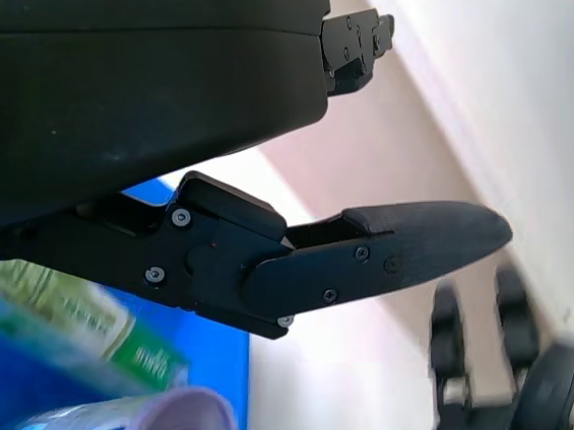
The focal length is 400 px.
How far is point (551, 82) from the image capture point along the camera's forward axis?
2.156 ft

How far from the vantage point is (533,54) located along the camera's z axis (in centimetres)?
63.2

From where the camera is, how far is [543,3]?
0.593m

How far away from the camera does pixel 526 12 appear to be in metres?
0.598

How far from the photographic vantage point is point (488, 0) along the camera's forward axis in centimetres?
58.8

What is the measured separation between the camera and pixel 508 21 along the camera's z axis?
604 mm
